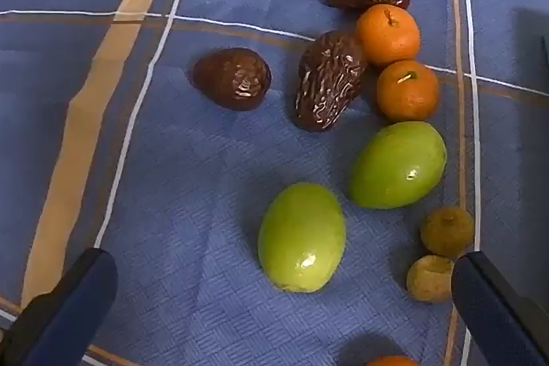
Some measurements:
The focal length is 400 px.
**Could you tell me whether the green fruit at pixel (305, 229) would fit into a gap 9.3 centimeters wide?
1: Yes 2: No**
1

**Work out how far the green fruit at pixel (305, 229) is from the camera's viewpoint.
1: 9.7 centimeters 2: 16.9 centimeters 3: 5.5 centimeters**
2

